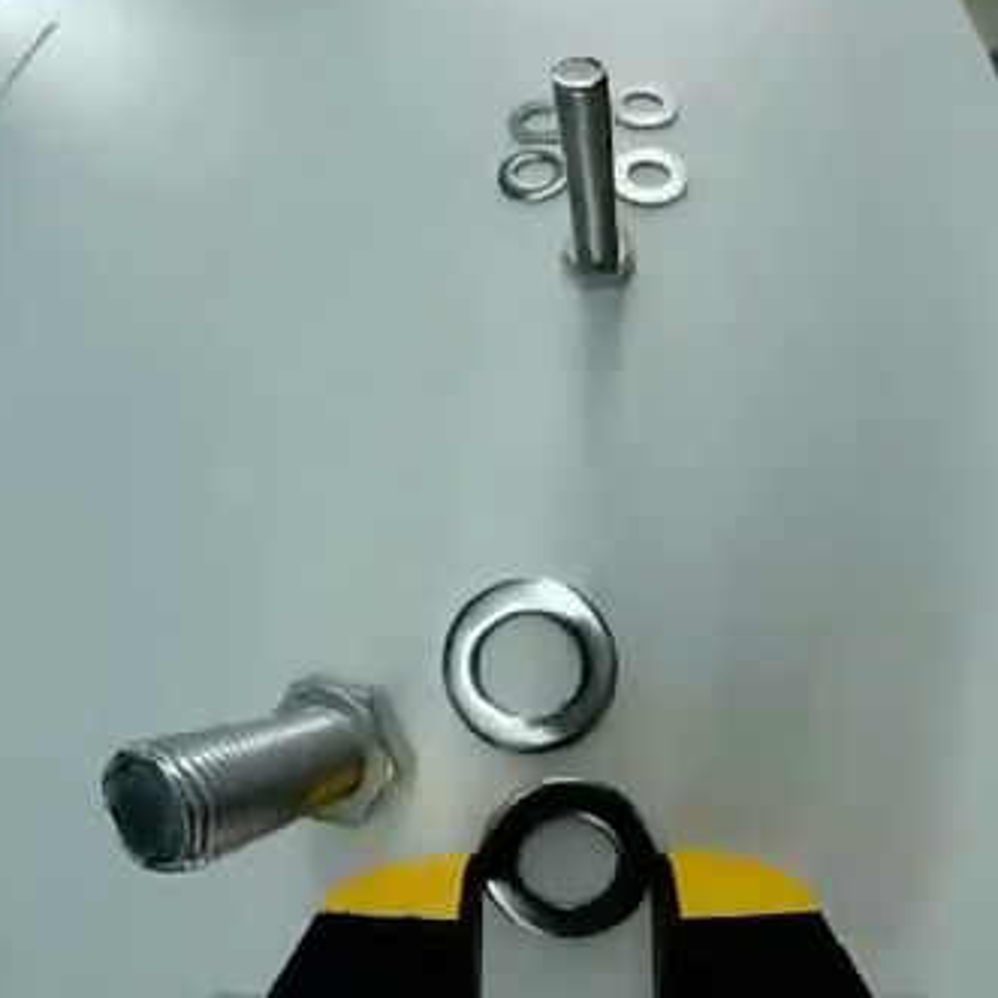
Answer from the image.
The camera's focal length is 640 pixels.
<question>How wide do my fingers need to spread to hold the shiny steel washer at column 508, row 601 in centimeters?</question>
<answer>3.6 cm</answer>
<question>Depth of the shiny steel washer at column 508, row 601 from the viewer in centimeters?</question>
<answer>13.1 cm</answer>
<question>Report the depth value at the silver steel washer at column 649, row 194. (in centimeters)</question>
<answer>13.8 cm</answer>
